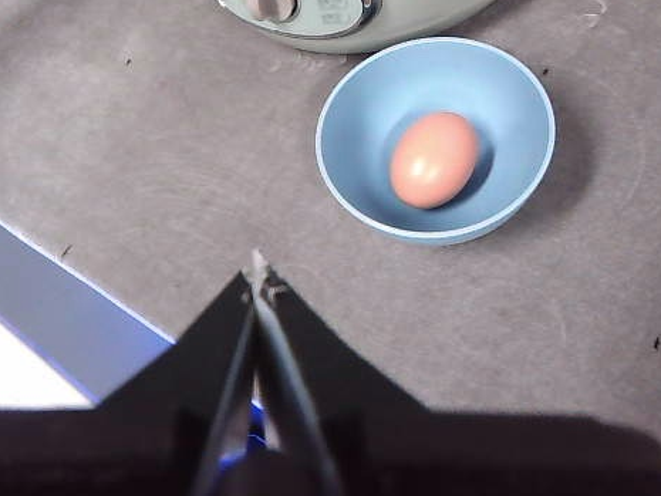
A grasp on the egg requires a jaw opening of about 1.6 inches.
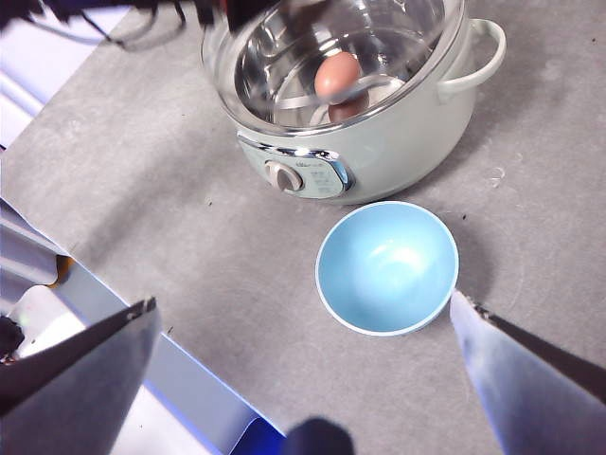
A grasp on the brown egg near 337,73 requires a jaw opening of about 1.9 inches.
